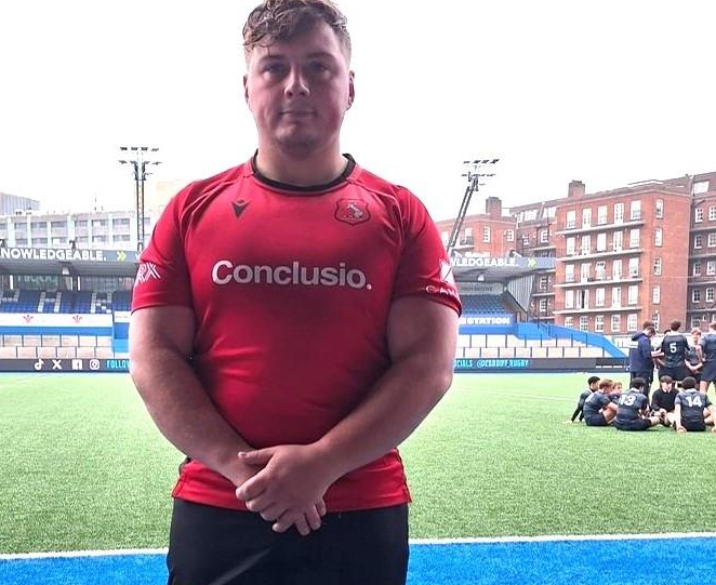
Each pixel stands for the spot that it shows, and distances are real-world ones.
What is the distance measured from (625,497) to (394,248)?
461 cm

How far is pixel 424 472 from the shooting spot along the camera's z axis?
6.07 meters

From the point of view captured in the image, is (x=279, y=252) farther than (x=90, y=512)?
No

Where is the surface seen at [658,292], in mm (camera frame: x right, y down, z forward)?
(18004, 1, 40131)

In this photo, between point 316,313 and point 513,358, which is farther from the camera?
point 513,358

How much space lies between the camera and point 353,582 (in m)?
1.30

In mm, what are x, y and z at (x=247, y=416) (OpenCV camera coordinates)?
(-218, 245, 1296)

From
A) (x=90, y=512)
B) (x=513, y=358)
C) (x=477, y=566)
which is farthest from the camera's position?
(x=513, y=358)

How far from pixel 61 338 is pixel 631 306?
32.1 m

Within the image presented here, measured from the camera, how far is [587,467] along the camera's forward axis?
20.8 feet

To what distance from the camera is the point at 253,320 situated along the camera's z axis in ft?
4.23

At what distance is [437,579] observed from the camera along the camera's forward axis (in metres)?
3.39

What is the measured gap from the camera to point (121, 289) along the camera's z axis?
3303 centimetres

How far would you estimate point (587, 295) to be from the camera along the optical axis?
43815mm

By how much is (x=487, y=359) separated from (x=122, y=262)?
16.9 metres

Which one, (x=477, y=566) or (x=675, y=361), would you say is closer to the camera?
(x=477, y=566)

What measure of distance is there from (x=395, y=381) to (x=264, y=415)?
0.26 m

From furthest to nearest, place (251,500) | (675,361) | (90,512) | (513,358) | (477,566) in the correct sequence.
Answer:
(513,358), (675,361), (90,512), (477,566), (251,500)

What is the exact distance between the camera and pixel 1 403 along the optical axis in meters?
11.6

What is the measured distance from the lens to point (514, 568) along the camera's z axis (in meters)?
3.55

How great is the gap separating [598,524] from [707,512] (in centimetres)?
97

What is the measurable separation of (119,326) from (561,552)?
25413 mm

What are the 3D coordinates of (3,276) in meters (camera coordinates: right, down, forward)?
(-17.35, -0.80, 32.04)
